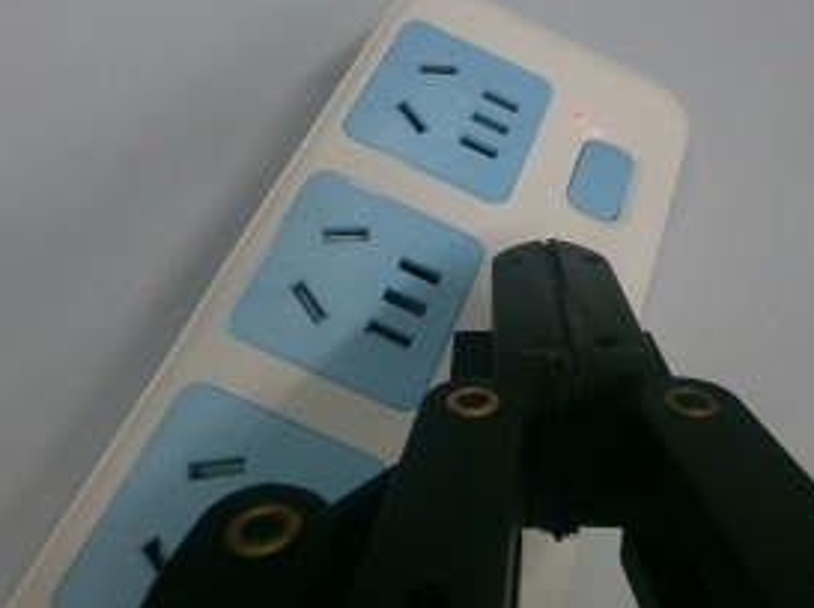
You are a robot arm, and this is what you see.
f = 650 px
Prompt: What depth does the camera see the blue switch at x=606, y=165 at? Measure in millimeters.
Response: about 133 mm

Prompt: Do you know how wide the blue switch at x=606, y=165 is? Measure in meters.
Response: about 0.011 m

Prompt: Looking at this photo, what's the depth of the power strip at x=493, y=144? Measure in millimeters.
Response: about 128 mm

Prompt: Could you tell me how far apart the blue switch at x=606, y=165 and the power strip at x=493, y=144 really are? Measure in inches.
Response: about 0.9 in

